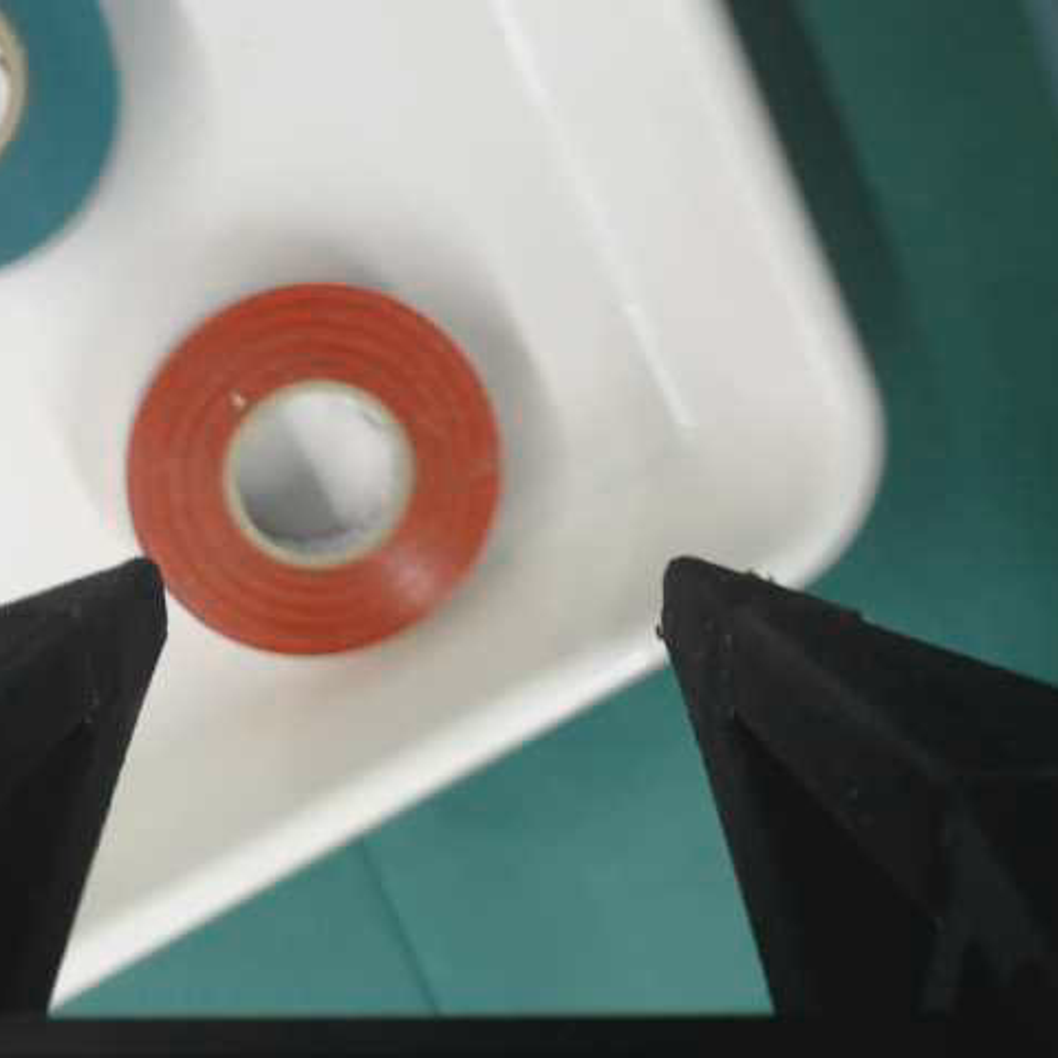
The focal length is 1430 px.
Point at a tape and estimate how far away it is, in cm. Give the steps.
Position in the image: (371, 574)
Edge pixels: (128, 469), (499, 469)
Span in the image = 499 - 128 = 371 px
Actual span ≈ 7.3 cm
Depth = focal length · actual span / span in the image = 1430 · 7.3 / 371 = 28.1 cm
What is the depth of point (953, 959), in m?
0.093
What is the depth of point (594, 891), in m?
0.326
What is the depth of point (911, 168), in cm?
31.5
